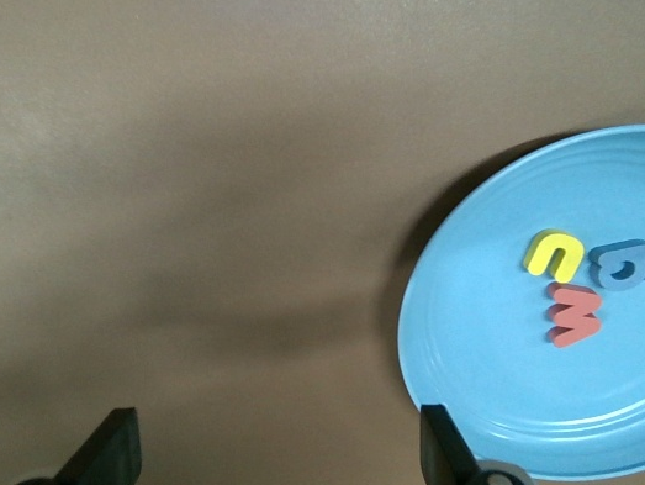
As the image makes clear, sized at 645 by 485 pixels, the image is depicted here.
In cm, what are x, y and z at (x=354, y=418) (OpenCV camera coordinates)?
(1.9, 10.7, 28.9)

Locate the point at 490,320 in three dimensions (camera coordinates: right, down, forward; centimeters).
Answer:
(8.9, 4.1, 25.6)

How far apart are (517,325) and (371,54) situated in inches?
6.24

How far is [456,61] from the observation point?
0.700 feet

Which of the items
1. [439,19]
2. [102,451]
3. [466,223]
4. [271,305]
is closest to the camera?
[102,451]

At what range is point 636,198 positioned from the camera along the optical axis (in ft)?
0.753

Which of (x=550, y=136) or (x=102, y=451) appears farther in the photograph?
(x=550, y=136)

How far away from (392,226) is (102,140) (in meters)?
0.150

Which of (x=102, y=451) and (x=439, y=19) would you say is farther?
(x=439, y=19)

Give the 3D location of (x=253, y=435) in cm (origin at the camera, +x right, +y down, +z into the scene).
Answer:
(-4.3, 12.0, 29.6)

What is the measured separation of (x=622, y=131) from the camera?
0.654 feet

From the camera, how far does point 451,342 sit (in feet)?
0.848

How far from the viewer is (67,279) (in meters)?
0.259

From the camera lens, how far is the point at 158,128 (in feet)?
0.748

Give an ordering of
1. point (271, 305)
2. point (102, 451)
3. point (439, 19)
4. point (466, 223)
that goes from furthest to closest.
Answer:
point (271, 305), point (466, 223), point (439, 19), point (102, 451)

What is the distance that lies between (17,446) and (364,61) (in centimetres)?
31.8

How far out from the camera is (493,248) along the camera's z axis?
0.240 meters

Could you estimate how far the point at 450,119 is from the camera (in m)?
0.223

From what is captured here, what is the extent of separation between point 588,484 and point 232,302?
0.825 feet

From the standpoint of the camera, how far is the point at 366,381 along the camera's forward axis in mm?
279

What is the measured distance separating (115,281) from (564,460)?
0.272m

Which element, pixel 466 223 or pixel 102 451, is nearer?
pixel 102 451

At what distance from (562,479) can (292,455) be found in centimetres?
15.7
